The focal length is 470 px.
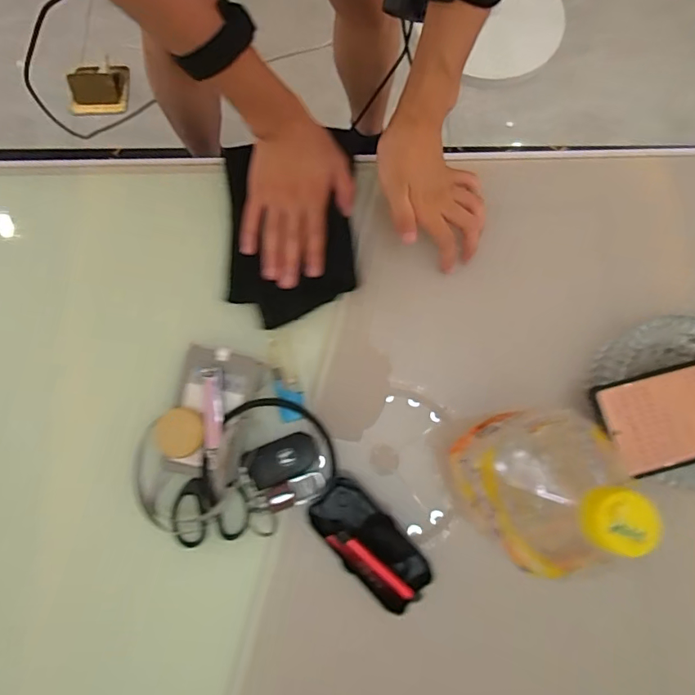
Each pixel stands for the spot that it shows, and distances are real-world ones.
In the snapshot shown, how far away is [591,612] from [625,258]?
1128 mm

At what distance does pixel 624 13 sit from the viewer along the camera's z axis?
1.117 metres

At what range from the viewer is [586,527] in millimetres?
233

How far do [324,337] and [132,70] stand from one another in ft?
3.025

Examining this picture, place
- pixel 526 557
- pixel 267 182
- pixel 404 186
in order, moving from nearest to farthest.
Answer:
pixel 526 557
pixel 404 186
pixel 267 182

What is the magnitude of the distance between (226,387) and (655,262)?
4.474ft

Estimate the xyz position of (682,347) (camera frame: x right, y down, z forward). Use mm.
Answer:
(312, -2, 434)

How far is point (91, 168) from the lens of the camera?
53.5 centimetres

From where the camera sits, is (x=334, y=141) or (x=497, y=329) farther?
(x=497, y=329)

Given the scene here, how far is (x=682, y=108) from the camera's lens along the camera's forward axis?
1.045 meters

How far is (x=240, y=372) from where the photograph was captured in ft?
1.385

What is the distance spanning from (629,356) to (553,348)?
109.6 cm

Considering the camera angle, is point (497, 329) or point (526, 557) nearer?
point (526, 557)

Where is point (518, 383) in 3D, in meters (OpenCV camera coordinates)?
(0.530, 0.104, 1.453)

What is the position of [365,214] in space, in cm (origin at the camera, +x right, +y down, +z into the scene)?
(1.9, -13.7, 46.8)

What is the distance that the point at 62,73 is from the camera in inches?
38.14

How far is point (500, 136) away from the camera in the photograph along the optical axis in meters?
1.039

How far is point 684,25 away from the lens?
1.123 m

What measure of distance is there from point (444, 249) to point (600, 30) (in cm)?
109.3

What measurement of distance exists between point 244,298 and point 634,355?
1.171 ft

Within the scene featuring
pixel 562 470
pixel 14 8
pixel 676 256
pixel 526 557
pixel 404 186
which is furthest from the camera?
pixel 676 256

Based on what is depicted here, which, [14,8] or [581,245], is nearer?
[14,8]

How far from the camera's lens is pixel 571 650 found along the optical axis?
4.955ft
